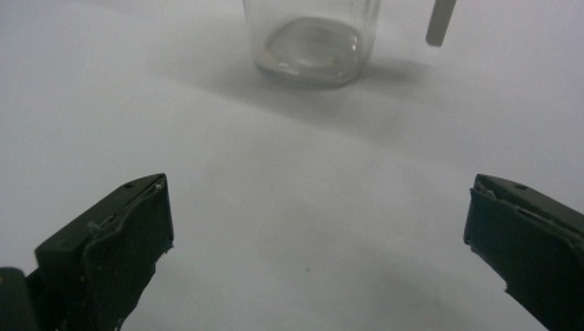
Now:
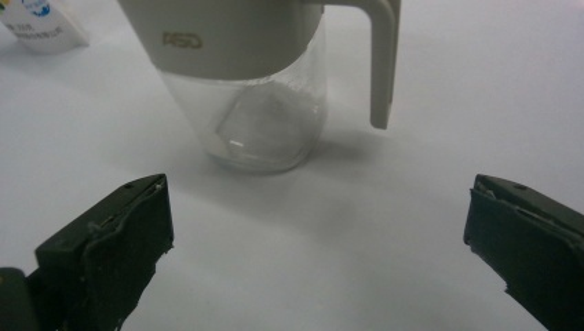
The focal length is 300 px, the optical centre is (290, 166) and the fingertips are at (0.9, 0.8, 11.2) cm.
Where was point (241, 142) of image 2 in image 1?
[292, 59]
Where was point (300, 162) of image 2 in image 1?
[351, 79]
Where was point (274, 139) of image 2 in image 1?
[325, 59]
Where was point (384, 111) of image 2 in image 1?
[445, 25]
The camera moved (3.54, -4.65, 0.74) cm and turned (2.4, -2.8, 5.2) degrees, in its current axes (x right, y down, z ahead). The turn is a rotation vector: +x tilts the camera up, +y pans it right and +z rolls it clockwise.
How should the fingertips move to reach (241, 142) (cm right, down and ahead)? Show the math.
Same point in image 1: (292, 59)
Lens distortion: small
Without the rotation = (292, 59) rotated by (-2.4, 2.8, -5.2) degrees = (298, 72)
Disparity in y = 72 - 142 = -70 px
Pixels from centre = 72 - 166 = -94 px
Depth = (focal length * move down - pixels from centre * move ahead) / disparity = (300 * (-4.65) - (-94) * 0.74) / (-70) = (-1395 - (-69.56)) / (-70) = -1325.44 / (-70) = 18.9 cm
Right of the camera = (x - centre x) * depth / focal length = (241 - 290) * 18.9 / 300 = -3.1 cm
Down from the camera = (y - centre y) * depth / focal length = (142 - 166) * 18.9 / 300 = -1.5 cm
From the fingertips = (right, down, depth) - fingertips = (-3.1, -1.5, 18.9) - (0.9, 0.8, 11.2) = (-4.0, -2.3, 7.7) cm
If I closed now, would that point be between the fingertips? no
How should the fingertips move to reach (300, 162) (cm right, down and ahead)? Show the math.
Same point in image 1: (351, 79)
Lens distortion: small
Without the rotation = (351, 79) rotated by (-2.4, 2.8, -5.2) degrees = (358, 86)
Disparity in y = 86 - 162 = -76 px
Pixels from centre = 86 - 166 = -80 px
Depth = (focal length * move down - pixels from centre * move ahead) / disparity = (300 * (-4.65) - (-80) * 0.74) / (-76) = (-1395 - (-59.2)) / (-76) = -1335.8 / (-76) = 17.6 cm
Right of the camera = (x - centre x) * depth / focal length = (300 - 290) * 17.6 / 300 = 0.6 cm
Down from the camera = (y - centre y) * depth / focal length = (162 - 166) * 17.6 / 300 = -0.2 cm
From the fingertips = (right, down, depth) - fingertips = (0.6, -0.2, 17.6) - (0.9, 0.8, 11.2) = (-0.3, -1.0, 6.4) cm
If I closed now, would that point be between the fingertips? no
